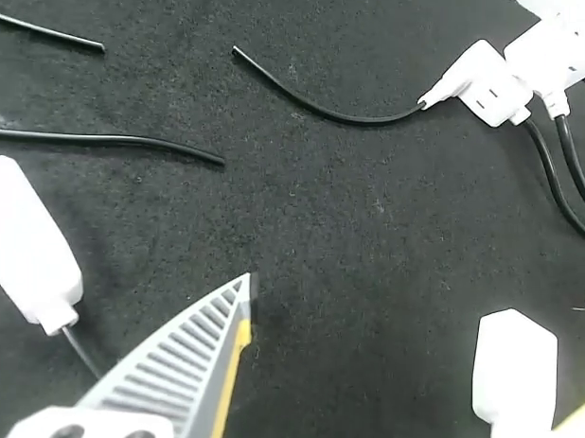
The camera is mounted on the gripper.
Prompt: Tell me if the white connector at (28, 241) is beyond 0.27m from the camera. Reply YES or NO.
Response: NO

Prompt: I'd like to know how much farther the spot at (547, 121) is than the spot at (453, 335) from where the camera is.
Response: 0.105m

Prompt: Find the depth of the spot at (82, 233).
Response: 0.158m

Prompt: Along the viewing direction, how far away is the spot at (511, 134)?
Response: 0.288m

